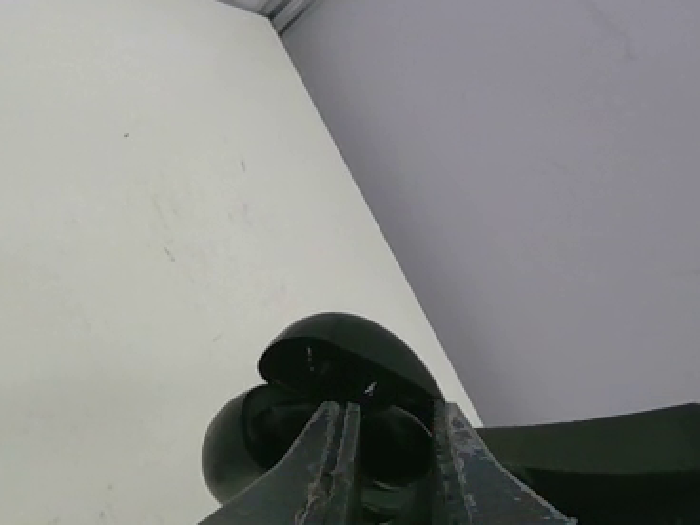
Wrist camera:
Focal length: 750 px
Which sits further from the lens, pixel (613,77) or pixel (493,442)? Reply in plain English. It's pixel (613,77).
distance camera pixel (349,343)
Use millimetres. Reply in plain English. Around 157 mm.
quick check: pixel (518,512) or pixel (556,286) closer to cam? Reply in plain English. pixel (518,512)
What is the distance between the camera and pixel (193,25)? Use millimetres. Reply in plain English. That's 731 mm.
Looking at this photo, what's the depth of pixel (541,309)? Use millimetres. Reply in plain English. I'd say 735 mm.
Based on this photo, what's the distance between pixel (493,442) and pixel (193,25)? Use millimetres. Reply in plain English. About 628 mm.
